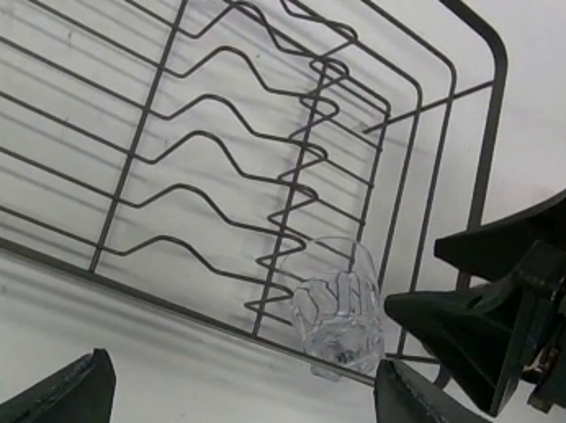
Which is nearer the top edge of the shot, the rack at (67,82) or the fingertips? The rack at (67,82)
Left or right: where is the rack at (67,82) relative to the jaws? Left
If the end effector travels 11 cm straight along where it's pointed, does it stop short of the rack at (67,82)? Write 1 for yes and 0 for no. 1
